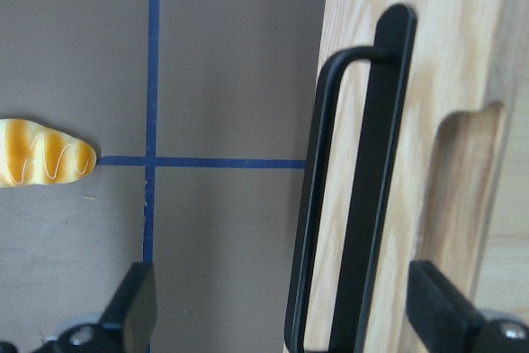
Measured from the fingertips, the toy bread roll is 26.1 cm away.
